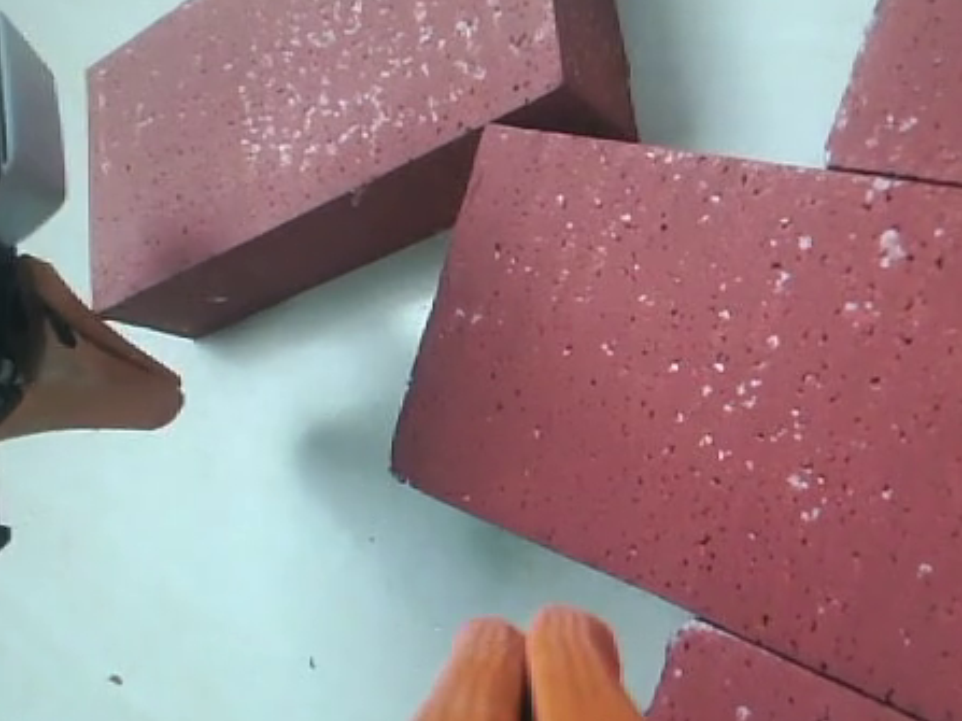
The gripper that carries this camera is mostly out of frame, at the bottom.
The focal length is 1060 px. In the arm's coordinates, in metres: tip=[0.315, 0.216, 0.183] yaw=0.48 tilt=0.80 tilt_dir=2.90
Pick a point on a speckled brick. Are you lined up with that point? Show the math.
Speckled brick: pixel (894, 427)
Where the gripper would land if lowered straight down: (925, 634)
Offset right in the image ~ -0.006 m
Offset up in the image ~ 0.046 m
Image right, in the arm's axes = (cos(yaw), sin(yaw)) = (cos(0.48), sin(0.48)) = (0.887, 0.462)
Image up, in the arm's axes = (-sin(yaw), cos(yaw)) = (-0.462, 0.887)
Move = offset right * image right + offset up * image up = -0.006 * (0.887, 0.462) + 0.046 * (-0.462, 0.887) = (-0.027, 0.038) m
Target = tip + move = (0.315, 0.216) + (-0.027, 0.038) = (0.288, 0.254) m
Distance to move = sqrt((-0.027)**2 + 0.038**2) = 0.047 m
Lined up (within 0.02 m)? 0.047 >= 0.02, so no
